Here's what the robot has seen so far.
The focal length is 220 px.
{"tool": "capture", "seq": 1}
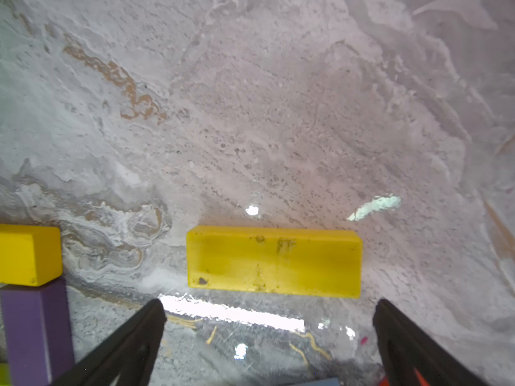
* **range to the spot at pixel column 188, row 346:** 5.5 in
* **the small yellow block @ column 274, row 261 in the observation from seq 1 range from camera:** 4.4 in
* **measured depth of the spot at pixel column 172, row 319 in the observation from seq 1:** 5.5 in
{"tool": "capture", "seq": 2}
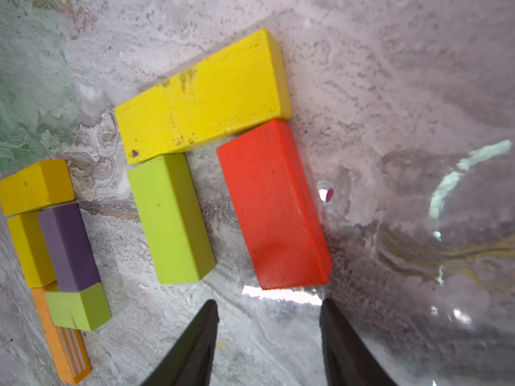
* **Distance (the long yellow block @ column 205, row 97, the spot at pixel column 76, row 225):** 6.0 in
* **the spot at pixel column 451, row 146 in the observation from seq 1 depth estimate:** 4.1 in
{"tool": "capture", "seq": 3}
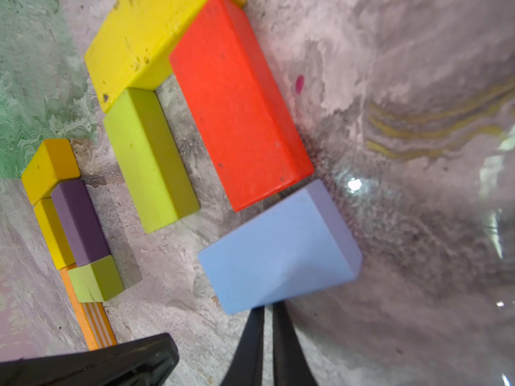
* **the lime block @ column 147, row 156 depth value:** 4.0 in
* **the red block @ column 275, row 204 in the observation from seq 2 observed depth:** 3.2 in
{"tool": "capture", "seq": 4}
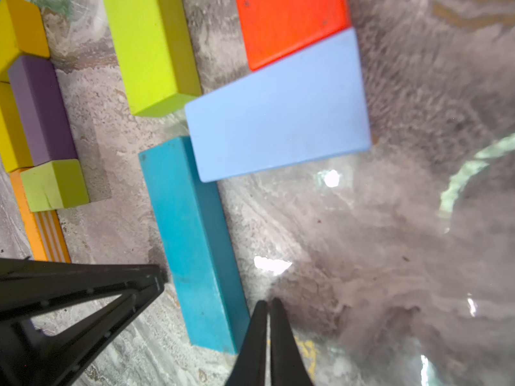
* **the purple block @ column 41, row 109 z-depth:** 5.6 in
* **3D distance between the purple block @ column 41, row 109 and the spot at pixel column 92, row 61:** 1.9 in
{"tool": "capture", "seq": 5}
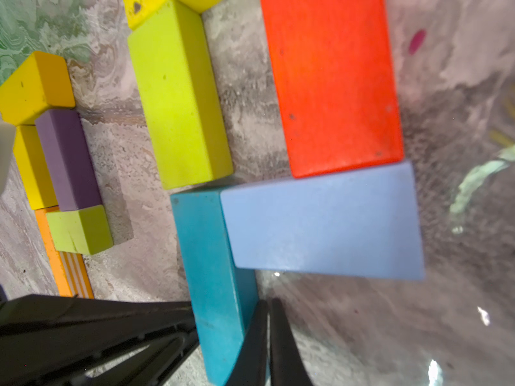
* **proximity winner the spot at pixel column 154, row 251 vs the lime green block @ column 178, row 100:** the lime green block @ column 178, row 100
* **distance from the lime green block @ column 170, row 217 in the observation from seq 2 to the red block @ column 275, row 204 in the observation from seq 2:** 2.2 in
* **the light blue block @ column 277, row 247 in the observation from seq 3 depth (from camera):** 2.8 in
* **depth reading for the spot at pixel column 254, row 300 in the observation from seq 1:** 5.1 in
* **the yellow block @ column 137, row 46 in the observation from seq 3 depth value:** 3.5 in
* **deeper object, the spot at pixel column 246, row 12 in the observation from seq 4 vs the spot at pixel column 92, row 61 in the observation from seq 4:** the spot at pixel column 92, row 61 in the observation from seq 4
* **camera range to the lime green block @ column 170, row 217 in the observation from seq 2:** 4.3 in
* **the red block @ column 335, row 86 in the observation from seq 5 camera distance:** 2.1 in
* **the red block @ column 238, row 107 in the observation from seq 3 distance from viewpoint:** 2.7 in
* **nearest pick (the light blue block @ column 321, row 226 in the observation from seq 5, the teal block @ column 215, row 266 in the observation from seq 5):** the light blue block
